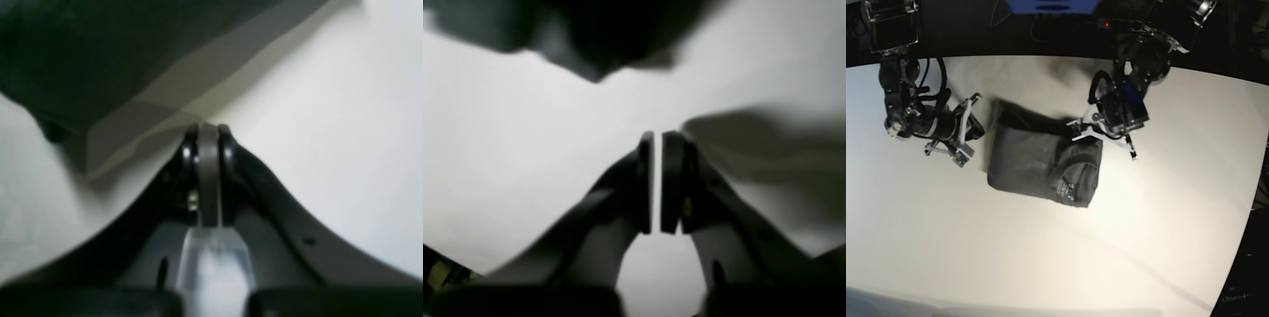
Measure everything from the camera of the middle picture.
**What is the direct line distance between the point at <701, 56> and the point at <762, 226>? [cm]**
7.0cm.

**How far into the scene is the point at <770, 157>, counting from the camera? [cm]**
11.5cm.

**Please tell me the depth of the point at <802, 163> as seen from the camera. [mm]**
111mm.

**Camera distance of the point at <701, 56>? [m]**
0.096m.

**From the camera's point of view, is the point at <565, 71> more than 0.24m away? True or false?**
False.

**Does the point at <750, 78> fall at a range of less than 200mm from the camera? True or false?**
True.

